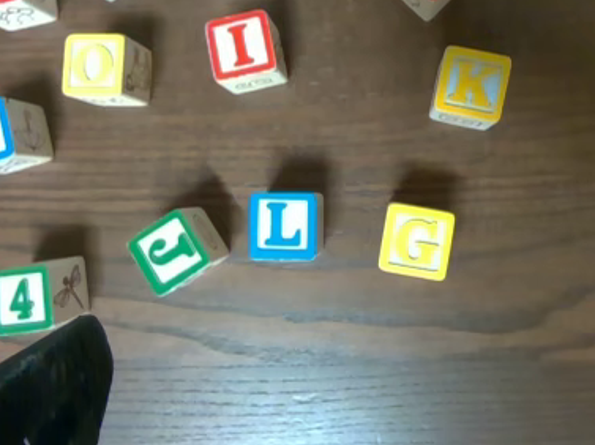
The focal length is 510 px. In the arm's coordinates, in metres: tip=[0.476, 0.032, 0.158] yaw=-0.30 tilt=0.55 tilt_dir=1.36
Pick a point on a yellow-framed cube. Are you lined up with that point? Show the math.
Yellow-framed cube: at (108, 62)
Going straight down, the gripper lands at: (373, 269)
Error right in the picture ≈ -0.124 m
Error up in the picture ≈ 0.098 m
Picture right, in the arm's axes = (cos(yaw), sin(yaw)) = (cos(-0.30), sin(-0.30)) = (0.955, -0.296)
Picture up, in the arm's axes = (-sin(yaw), cos(yaw)) = (0.296, 0.955)
Move = error right * picture right + error up * picture up = -0.124 * (0.955, -0.296) + 0.098 * (0.296, 0.955) = (-0.089, 0.130) m
New position = tip + move = (0.476, 0.032) + (-0.089, 0.130) = (0.387, 0.162) m
Distance to move = sqrt((-0.089)^2 + 0.130^2) = 0.158 m
Lined up (within 0.02 m)? 0.158 >= 0.02, so no
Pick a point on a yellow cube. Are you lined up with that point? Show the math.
Yellow cube: at (415, 246)
Going straight down, the gripper lands at: (373, 269)
Error right in the picture ≈ 0.019 m
Error up in the picture ≈ 0.012 m
Picture right, in the arm's axes = (cos(yaw), sin(yaw)) = (cos(-0.30), sin(-0.30)) = (0.955, -0.296)
Picture up, in the arm's axes = (-sin(yaw), cos(yaw)) = (0.296, 0.955)
Move = error right * picture right + error up * picture up = 0.019 * (0.955, -0.296) + 0.012 * (0.296, 0.955) = (0.022, 0.006) m
New position = tip + move = (0.476, 0.032) + (0.022, 0.006) = (0.498, 0.038) m
Distance to move = sqrt(0.022^2 + 0.006^2) = 0.023 m
Lined up (within 0.02 m)? 0.023 >= 0.02, so no
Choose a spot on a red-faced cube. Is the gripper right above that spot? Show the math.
Red-faced cube: at (243, 41)
Going straight down, the gripper lands at: (373, 269)
Error right in the picture ≈ -0.059 m
Error up in the picture ≈ 0.106 m
Picture right, in the arm's axes = (cos(yaw), sin(yaw)) = (cos(-0.30), sin(-0.30)) = (0.955, -0.296)
Picture up, in the arm's axes = (-sin(yaw), cos(yaw)) = (0.296, 0.955)
Move = error right * picture right + error up * picture up = -0.059 * (0.955, -0.296) + 0.106 * (0.296, 0.955) = (-0.025, 0.119) m
New position = tip + move = (0.476, 0.032) + (-0.025, 0.119) = (0.451, 0.151) m
Distance to move = sqrt((-0.025)^2 + 0.119^2) = 0.122 m
Lined up (within 0.02 m)? 0.122 >= 0.02, so no
